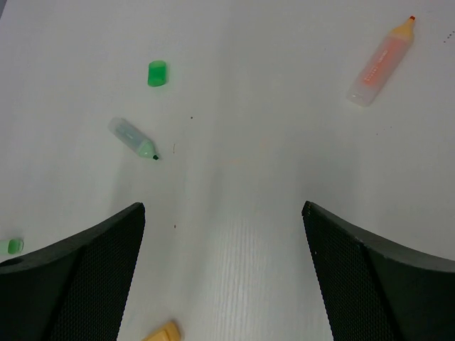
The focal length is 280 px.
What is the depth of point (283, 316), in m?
0.258
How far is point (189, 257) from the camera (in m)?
0.307
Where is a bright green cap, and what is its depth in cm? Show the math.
Pixel: (157, 67)
Edges: (157, 60), (157, 86)
Span in the image = 86 - 60 = 26 px
Actual span: about 3.7 cm
Distance = focal length * actual span / span in the image = 280 * 3.7 / 26 = 39.8 cm
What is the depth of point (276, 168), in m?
0.297
